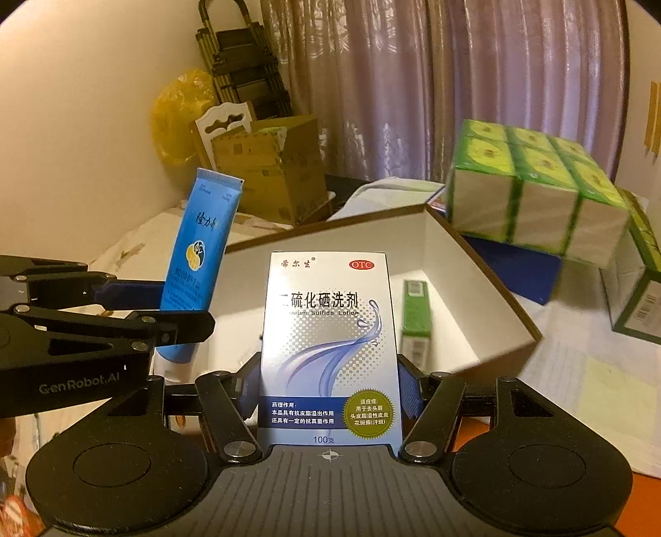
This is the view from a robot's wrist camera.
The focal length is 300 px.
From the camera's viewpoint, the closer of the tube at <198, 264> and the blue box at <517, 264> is the tube.
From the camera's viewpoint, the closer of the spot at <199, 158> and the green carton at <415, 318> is the green carton at <415, 318>.
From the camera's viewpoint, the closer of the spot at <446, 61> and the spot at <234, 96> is the spot at <446, 61>.
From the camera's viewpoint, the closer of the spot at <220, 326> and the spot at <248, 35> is the spot at <220, 326>.
